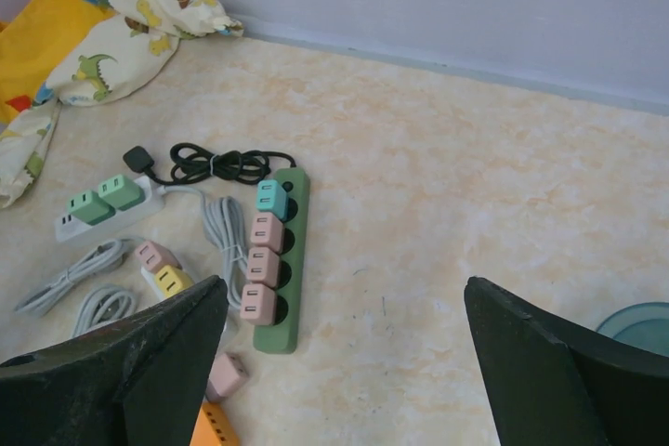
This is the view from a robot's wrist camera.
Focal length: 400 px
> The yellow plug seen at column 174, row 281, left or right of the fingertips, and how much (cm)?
left: 21.5
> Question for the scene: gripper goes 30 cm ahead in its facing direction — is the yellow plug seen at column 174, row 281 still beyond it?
No
